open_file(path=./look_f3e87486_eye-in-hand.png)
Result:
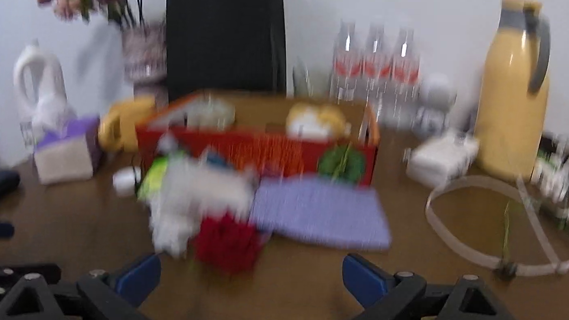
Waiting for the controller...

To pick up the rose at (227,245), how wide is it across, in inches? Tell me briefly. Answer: Roughly 2.1 inches.
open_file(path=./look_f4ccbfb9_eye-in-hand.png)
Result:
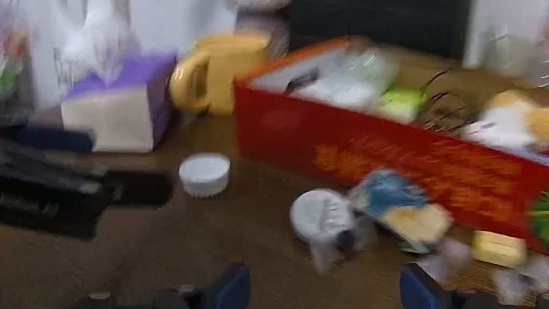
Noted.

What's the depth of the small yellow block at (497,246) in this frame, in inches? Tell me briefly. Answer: Roughly 9.7 inches from the viewpoint.
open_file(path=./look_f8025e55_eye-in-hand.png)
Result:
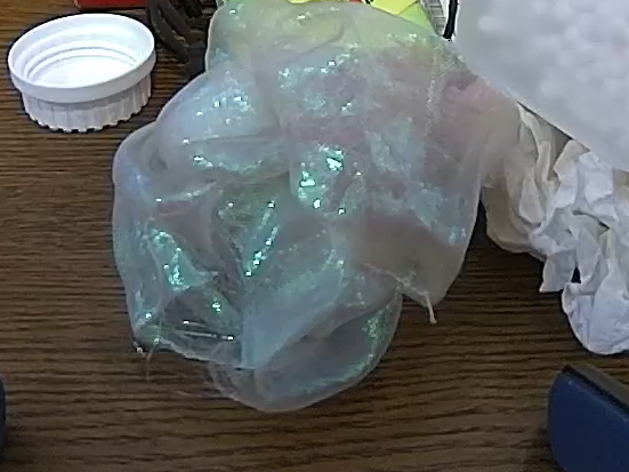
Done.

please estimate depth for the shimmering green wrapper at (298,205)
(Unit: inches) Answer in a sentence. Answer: I'd estimate 5.2 inches.
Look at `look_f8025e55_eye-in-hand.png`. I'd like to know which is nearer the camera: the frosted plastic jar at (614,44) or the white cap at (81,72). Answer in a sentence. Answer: It looks like the frosted plastic jar is nearer.
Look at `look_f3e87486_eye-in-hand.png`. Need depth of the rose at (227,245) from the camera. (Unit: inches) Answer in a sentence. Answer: Its depth is about 9.5 inches.
